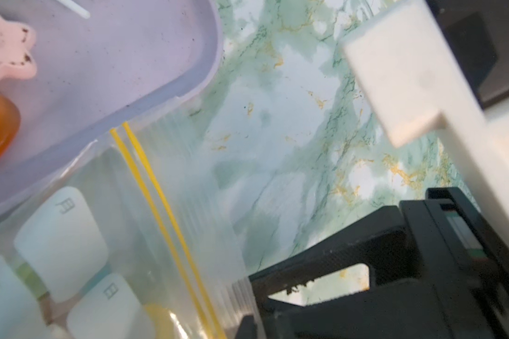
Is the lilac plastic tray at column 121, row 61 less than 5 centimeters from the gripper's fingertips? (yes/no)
No

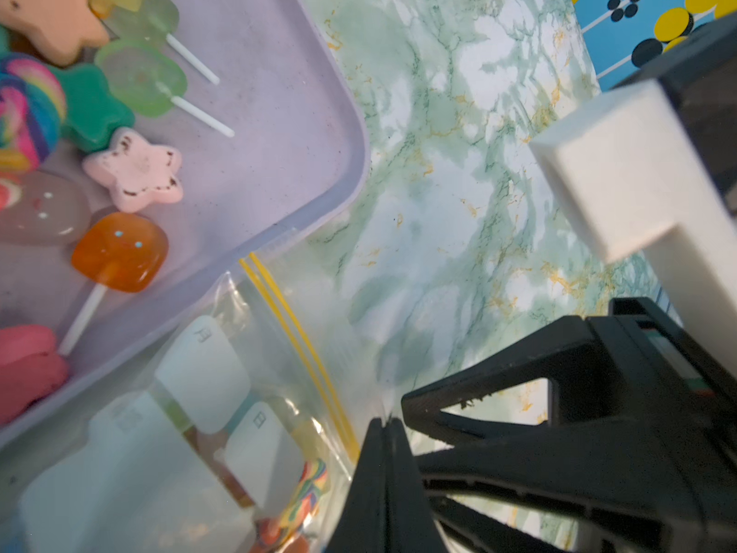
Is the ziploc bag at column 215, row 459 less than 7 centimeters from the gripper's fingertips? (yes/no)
Yes

